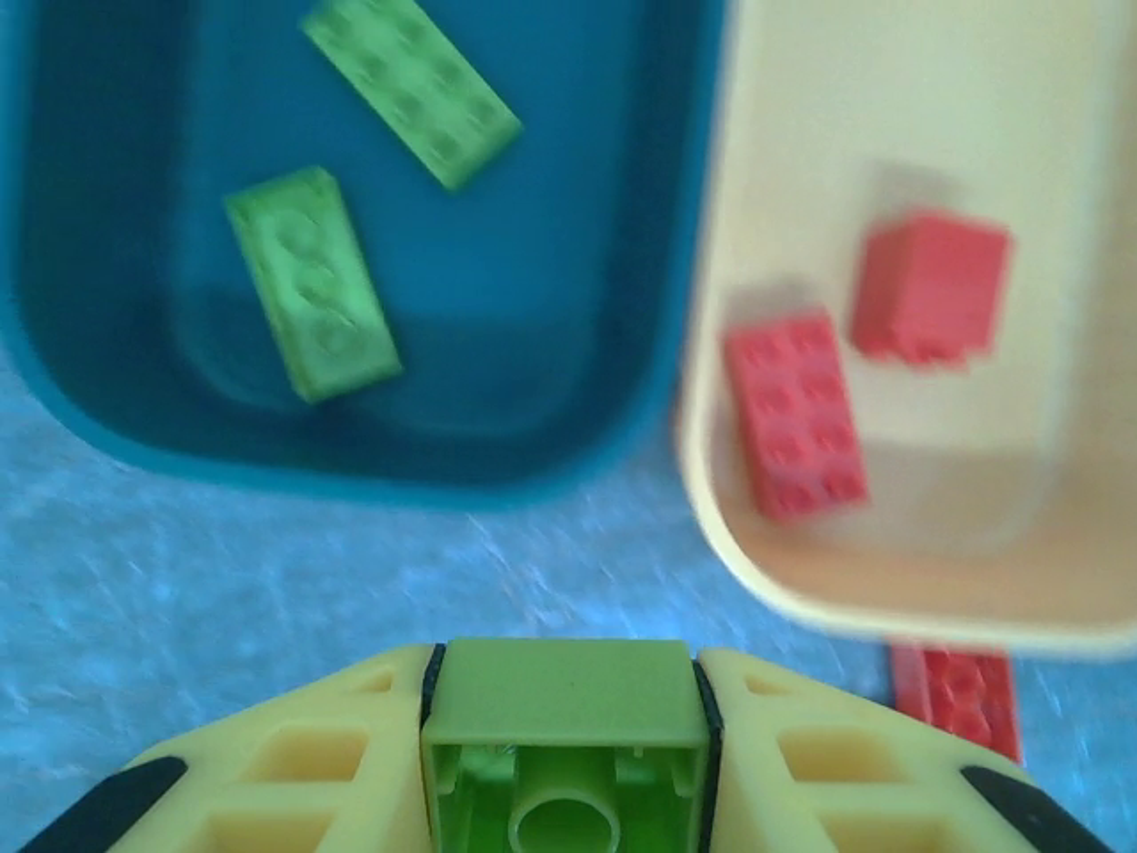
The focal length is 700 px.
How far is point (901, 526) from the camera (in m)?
0.243
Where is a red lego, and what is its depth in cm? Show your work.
Position in the image: (784, 365)
Endpoints: (773, 321), (816, 512)
Span in pixels = √((816 - 773)² + (512 - 321)²) = 196 px
True span ≈ 6.3 cm
Depth = focal length · true span / span in pixels = 700 · 6.3 / 196 = 22.5 cm
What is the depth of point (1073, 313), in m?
0.243
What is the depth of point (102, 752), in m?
0.231
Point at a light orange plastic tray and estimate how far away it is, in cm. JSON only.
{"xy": [866, 111], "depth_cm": 23.6}
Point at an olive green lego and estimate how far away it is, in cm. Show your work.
Position in the image: (565, 745)
Endpoints: (421, 746), (707, 746)
Span in pixels = 707 - 421 = 286 px
True span ≈ 2.9 cm
Depth = focal length · true span / span in pixels = 700 · 2.9 / 286 = 7.1 cm
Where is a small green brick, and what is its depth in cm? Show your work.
Position in the image: (384, 45)
Endpoints: (376, 109), (450, 43)
Span in pixels = √((450 - 376)² + (109 - 43)²) = 99 px
True span ≈ 3.1 cm
Depth = focal length · true span / span in pixels = 700 · 3.1 / 99 = 21.9 cm
